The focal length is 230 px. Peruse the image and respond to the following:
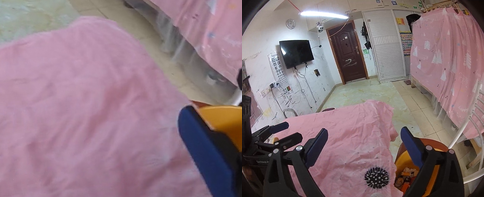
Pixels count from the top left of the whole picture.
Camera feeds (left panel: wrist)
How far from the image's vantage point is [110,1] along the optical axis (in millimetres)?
1952

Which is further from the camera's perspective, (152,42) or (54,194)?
(152,42)

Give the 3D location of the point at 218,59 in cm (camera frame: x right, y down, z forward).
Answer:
(56.6, -19.4, 122.3)

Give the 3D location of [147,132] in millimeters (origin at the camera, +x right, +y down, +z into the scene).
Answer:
(28, 37, 240)

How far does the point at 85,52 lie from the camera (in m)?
0.306

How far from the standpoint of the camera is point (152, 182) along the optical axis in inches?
8.25

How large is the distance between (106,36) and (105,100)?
12.2 centimetres

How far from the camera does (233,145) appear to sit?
0.087 metres

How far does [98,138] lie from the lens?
0.231 meters

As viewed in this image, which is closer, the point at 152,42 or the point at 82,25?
the point at 82,25

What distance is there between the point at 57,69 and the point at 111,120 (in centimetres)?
9.7

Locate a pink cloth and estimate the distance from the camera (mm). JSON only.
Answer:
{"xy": [25, 109], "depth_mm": 235}

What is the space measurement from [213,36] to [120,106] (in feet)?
3.723

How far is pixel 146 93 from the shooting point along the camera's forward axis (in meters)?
0.279

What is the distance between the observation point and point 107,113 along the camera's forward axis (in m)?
0.252

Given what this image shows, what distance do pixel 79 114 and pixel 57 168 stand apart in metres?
0.067

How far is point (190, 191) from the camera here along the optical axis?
0.681 ft

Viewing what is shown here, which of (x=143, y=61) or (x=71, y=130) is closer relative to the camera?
(x=71, y=130)
